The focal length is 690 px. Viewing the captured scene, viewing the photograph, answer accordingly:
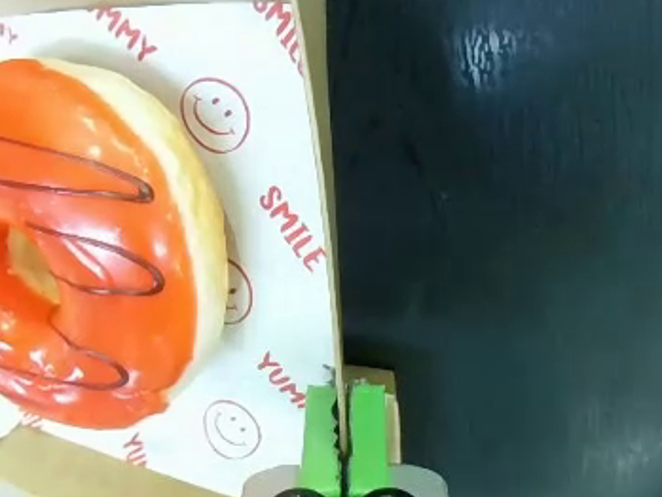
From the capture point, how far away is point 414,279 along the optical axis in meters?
0.27

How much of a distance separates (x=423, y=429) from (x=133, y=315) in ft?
0.61

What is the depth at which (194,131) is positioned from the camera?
15.1 cm

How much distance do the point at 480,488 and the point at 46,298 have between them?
22.0 centimetres

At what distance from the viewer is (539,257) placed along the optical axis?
0.25m

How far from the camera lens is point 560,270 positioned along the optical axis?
25.2 cm

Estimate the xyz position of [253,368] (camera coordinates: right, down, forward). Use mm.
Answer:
(-20, 30, 170)

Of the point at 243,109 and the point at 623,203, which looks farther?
the point at 623,203

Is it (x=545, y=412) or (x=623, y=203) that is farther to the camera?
(x=545, y=412)

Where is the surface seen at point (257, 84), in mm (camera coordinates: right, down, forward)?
(-16, -35, 143)

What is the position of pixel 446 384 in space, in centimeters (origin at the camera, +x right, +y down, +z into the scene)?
(4.9, 5.7, 28.4)

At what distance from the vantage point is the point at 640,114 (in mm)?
222

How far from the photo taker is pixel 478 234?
0.837 ft

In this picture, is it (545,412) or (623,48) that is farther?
(545,412)

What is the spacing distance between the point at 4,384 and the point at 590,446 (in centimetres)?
23.4

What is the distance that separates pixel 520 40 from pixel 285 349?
0.14 metres

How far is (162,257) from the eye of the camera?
5.36 inches

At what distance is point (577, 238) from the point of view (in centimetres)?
24.5

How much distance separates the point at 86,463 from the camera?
20.2 cm

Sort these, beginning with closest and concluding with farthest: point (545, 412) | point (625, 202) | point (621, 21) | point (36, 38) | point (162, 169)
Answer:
point (162, 169) → point (36, 38) → point (621, 21) → point (625, 202) → point (545, 412)

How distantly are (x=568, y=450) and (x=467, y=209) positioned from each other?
0.391 feet

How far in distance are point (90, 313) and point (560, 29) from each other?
17.6cm

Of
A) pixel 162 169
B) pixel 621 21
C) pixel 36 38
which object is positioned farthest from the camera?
pixel 621 21
